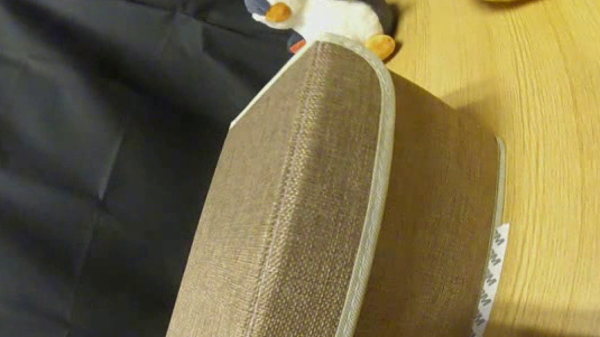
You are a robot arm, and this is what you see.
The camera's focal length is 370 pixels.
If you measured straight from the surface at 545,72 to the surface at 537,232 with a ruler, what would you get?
A string stretched from the surface at 545,72 to the surface at 537,232 would measure 14.9 cm.
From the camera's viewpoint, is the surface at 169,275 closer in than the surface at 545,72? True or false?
False
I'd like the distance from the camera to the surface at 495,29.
From the viewpoint of this photo, the surface at 495,29 is 31.4 cm away.
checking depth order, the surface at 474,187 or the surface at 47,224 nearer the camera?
The nearer to the camera, of the surface at 474,187 and the surface at 47,224, is the surface at 474,187.
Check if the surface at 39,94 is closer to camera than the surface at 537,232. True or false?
False
